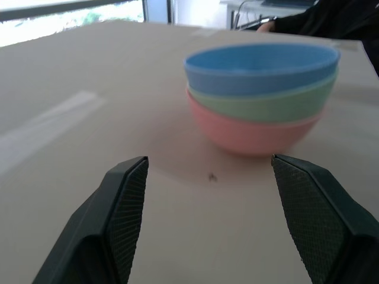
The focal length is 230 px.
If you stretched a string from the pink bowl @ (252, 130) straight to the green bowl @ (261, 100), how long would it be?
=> 0.029 m
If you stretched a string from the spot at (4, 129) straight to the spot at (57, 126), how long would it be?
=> 0.063 m
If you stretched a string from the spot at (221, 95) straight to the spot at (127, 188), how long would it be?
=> 0.141 m
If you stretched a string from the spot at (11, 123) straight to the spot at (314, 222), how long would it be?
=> 0.351 m
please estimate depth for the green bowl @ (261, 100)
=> 0.185 m
